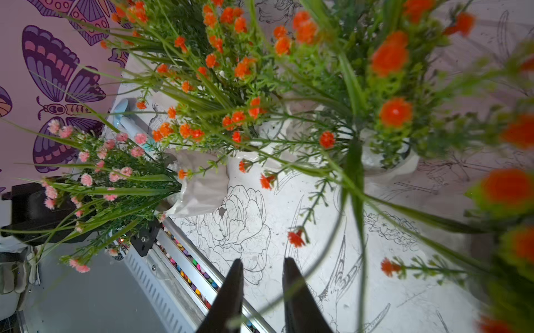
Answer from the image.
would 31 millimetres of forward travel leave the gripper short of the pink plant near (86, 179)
Yes.

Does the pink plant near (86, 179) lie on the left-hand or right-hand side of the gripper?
left

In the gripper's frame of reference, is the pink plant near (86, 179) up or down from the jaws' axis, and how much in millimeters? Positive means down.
-7

